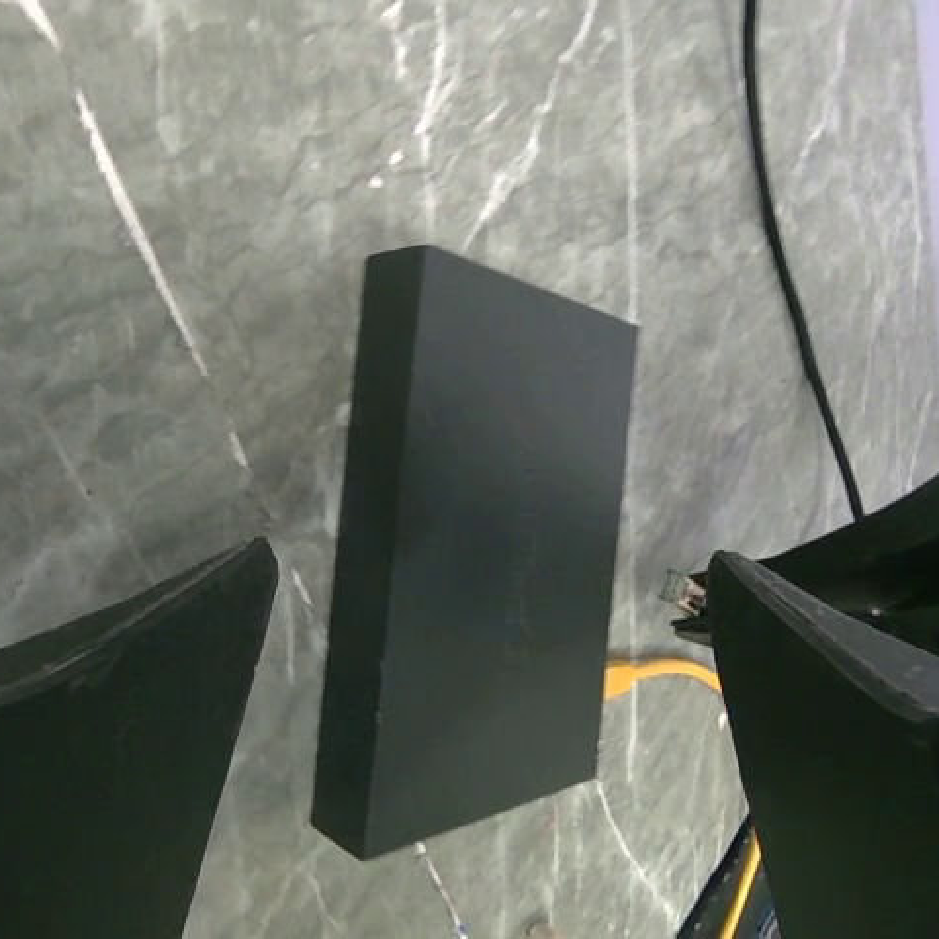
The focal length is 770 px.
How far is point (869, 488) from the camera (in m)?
0.53
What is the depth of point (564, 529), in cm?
24.3
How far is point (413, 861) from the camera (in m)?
0.24
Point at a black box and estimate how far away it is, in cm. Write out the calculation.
Location: (488, 439)
Endpoints: (449, 828), (503, 275)
Size in pixels = sqrt((503 - 449)^2 + (828 - 275)^2) = 556 px
Actual size ≈ 15.6 cm
Distance = focal length * actual size / size in pixels = 770 * 15.6 / 556 = 21.6 cm
